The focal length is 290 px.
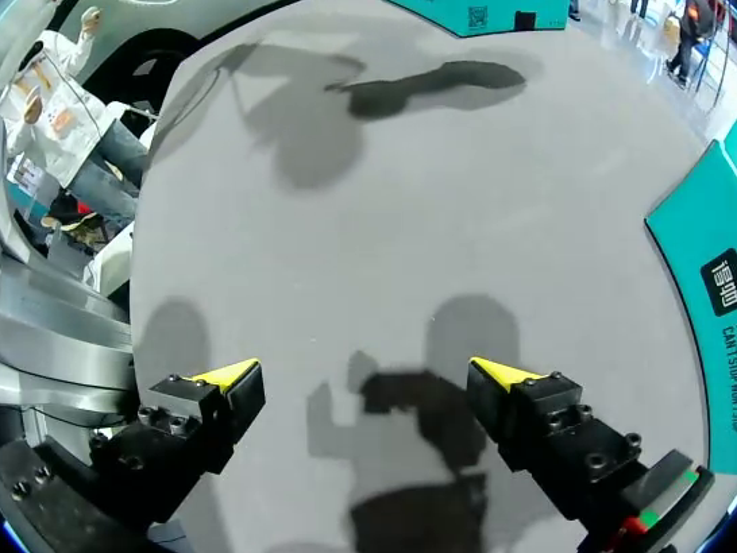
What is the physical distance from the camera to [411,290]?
230 millimetres

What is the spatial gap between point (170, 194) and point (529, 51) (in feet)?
2.031

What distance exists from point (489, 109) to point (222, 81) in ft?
1.706

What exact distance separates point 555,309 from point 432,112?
24.9cm

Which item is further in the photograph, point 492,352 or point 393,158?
point 393,158

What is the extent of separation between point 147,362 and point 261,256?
0.203m

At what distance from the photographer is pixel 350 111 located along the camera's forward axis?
313mm

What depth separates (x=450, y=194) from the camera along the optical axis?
250mm

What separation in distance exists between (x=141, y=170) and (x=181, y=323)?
1117 mm

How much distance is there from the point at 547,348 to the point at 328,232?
0.713 ft

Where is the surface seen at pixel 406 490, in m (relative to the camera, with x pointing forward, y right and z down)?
(0.178, 0.031, 0.169)

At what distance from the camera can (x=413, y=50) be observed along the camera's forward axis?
1.121 ft

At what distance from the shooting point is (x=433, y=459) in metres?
0.183

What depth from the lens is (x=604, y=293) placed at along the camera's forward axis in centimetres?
19.1

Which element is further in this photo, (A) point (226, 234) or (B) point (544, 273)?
(A) point (226, 234)

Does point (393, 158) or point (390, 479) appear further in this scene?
point (393, 158)

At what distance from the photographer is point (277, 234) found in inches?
10.74

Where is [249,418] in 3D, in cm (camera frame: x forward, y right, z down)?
(9.4, -4.6, 5.6)

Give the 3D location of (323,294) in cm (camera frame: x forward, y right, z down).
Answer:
(24.3, -3.9, 1.6)

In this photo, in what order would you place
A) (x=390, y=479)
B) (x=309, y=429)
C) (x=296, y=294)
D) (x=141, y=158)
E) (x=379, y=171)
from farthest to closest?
(x=141, y=158), (x=379, y=171), (x=296, y=294), (x=309, y=429), (x=390, y=479)

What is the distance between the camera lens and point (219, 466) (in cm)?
6.6

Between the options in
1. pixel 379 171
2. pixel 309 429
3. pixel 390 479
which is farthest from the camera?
pixel 379 171

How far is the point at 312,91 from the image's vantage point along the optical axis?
13.60 inches
